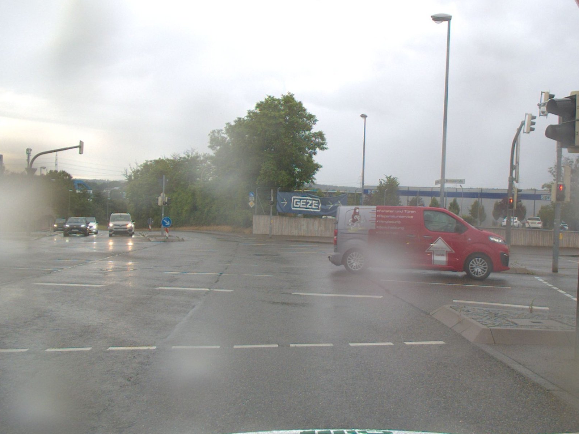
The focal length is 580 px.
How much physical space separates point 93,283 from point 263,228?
3309cm

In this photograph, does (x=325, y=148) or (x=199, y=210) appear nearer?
(x=325, y=148)

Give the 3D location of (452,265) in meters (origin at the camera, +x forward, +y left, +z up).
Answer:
(15.49, -4.36, -1.24)

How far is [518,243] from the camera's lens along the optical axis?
109ft

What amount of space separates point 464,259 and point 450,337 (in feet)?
27.8

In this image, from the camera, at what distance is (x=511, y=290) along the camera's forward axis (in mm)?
12923

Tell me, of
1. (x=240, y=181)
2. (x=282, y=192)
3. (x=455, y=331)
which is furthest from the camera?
(x=240, y=181)

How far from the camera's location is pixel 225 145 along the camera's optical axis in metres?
56.3

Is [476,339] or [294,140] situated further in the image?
[294,140]

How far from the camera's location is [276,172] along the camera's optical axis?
48.2 metres

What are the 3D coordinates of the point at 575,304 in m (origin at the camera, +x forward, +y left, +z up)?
(10.98, -5.48, -1.60)

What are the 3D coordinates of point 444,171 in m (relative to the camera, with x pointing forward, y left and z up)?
(19.72, -5.28, 1.47)

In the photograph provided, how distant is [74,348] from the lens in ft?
22.5

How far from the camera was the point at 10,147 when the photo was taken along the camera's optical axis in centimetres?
3866

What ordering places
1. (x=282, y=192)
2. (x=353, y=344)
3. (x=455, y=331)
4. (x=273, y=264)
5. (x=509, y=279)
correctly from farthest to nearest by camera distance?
(x=282, y=192) → (x=273, y=264) → (x=509, y=279) → (x=455, y=331) → (x=353, y=344)

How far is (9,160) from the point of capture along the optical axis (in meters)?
38.9

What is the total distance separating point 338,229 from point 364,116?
24.1m

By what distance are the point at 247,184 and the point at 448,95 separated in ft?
108

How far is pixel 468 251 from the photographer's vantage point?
15286 mm

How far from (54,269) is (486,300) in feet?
40.0

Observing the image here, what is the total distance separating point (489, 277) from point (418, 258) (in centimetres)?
201

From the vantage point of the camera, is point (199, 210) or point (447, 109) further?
point (199, 210)

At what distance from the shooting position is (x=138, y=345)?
6.94 m
